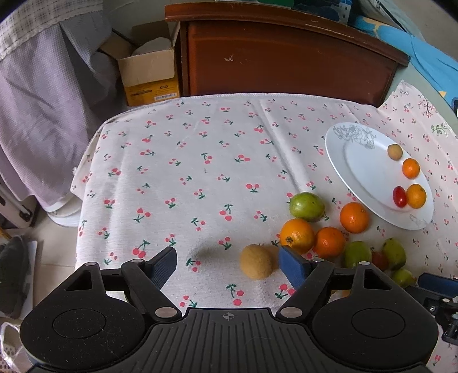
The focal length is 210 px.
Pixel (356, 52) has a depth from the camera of 27.6 centimetres.
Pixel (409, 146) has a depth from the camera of 31.4 centimetres.
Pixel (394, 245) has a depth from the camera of 16.3 centimetres.
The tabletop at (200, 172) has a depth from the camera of 23.2 centimetres.
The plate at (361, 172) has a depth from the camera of 24.5 centimetres.
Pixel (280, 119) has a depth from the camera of 30.3 centimetres.
